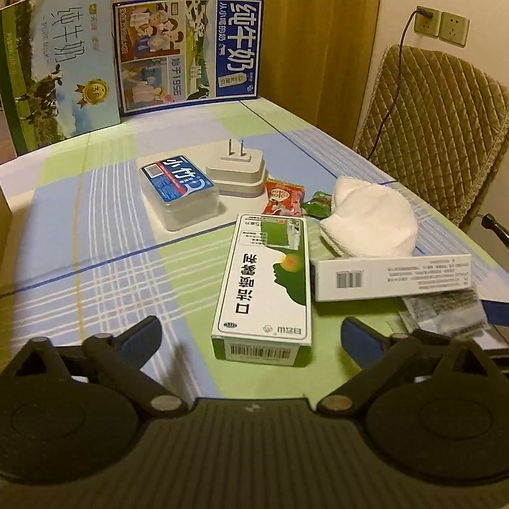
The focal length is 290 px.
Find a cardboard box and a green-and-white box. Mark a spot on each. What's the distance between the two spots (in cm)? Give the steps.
Cardboard box: pixel (336, 278), depth ≈ 18.0 cm
Green-and-white box: pixel (262, 320), depth ≈ 16.2 cm
Gap across the image ≈ 5.3 cm
Depth gap = 18.0 − 16.2 = 1.8 cm
Straight-line distance = √(gap across the image² + depth gap²) = √(5.3² + 1.8²) = 5.6 cm
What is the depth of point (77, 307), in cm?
19.1
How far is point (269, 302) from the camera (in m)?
0.172
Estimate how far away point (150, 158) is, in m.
0.357
